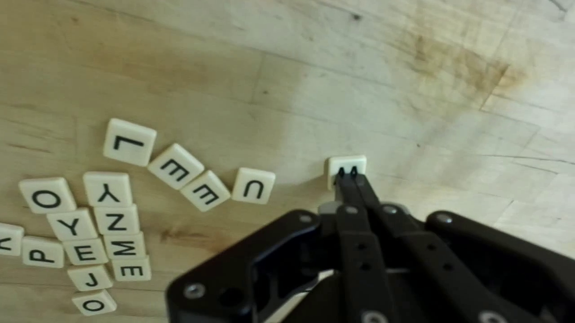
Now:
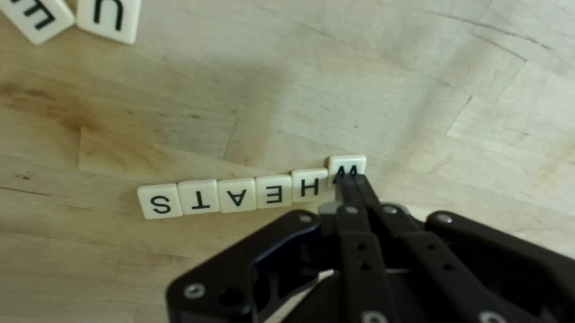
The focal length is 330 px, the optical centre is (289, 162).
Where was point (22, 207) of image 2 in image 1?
hidden
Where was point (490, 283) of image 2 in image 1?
on the gripper
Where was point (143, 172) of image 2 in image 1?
hidden
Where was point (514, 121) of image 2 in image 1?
[549, 211]
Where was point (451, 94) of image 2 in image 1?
[497, 200]
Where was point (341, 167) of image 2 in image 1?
moved
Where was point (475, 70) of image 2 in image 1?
[516, 184]
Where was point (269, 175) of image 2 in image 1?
hidden
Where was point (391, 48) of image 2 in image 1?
[449, 179]
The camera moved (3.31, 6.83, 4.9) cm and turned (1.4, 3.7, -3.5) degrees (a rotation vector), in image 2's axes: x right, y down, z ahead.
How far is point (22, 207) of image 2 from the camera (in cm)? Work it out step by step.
Same point in image 1: hidden, so can't triangulate
Estimated depth ~ 15.6 cm
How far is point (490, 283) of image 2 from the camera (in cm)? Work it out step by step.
Same point in image 1: it moves with the camera, so can't triangulate
Estimated depth ~ 10.6 cm
